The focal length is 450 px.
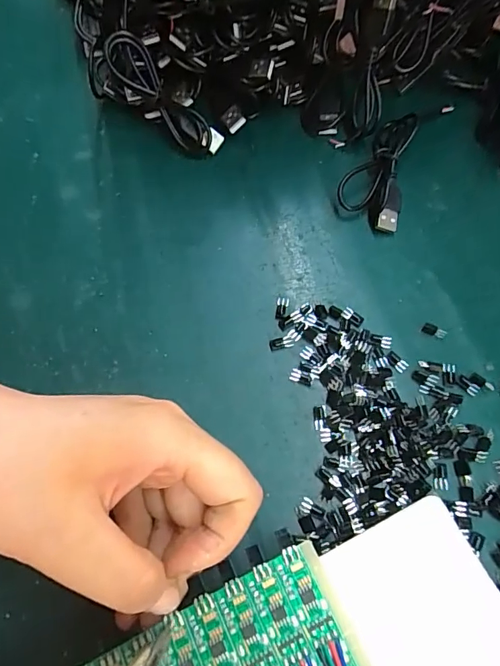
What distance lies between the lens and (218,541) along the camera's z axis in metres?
0.156

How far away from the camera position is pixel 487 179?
288 mm

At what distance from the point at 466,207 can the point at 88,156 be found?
0.795ft

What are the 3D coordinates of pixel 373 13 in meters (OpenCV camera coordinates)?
(0.071, -0.185, 0.261)

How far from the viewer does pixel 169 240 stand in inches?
10.58

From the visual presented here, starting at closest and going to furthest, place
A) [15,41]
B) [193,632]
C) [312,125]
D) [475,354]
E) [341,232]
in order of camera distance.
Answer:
[193,632], [475,354], [341,232], [312,125], [15,41]

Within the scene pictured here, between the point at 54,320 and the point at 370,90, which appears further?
the point at 370,90

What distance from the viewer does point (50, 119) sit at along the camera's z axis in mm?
305

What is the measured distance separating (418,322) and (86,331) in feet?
0.592

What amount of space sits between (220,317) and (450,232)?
0.148m

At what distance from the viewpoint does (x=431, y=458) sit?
0.216 m

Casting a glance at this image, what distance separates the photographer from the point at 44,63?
1.084 ft

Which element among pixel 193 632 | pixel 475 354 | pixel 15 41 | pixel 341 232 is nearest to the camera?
pixel 193 632

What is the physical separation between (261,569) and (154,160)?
0.246 meters

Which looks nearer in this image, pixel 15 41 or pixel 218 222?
pixel 218 222

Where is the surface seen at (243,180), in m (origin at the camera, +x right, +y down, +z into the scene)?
(-0.004, -0.098, 0.290)

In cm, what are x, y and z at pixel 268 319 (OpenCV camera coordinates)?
(1.0, -0.7, 24.9)

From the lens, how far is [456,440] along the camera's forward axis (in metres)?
0.220

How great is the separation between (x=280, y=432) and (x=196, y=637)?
94 millimetres

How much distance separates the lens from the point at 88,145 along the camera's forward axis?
11.67 inches

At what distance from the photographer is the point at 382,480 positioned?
0.692ft

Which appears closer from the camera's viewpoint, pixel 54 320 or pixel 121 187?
pixel 54 320

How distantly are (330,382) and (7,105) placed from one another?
28.5 centimetres
